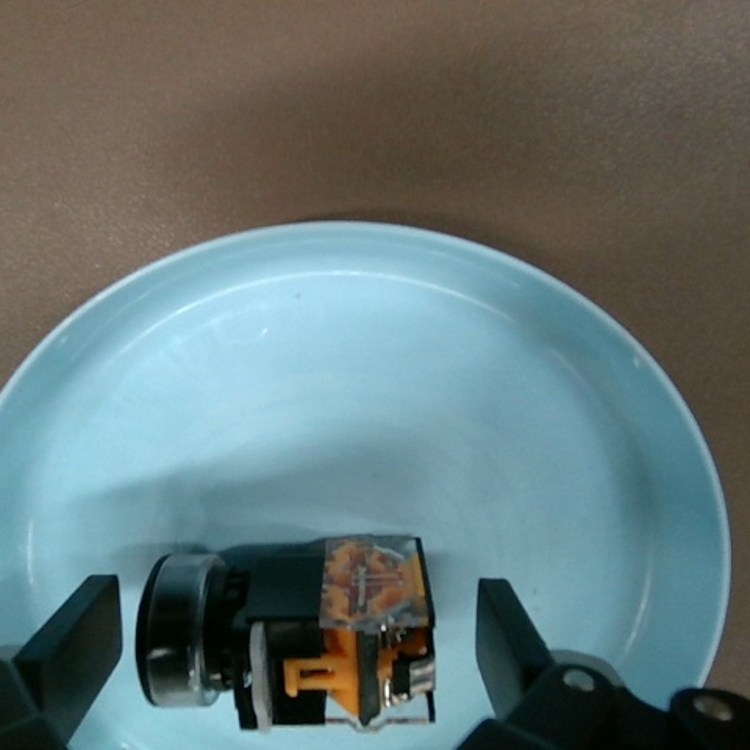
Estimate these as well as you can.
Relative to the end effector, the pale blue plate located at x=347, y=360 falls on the right.
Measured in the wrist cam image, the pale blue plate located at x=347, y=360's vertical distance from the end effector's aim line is 69 mm up.
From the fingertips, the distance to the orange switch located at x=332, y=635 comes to 35 mm.
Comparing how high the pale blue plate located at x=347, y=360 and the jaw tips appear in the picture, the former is higher.
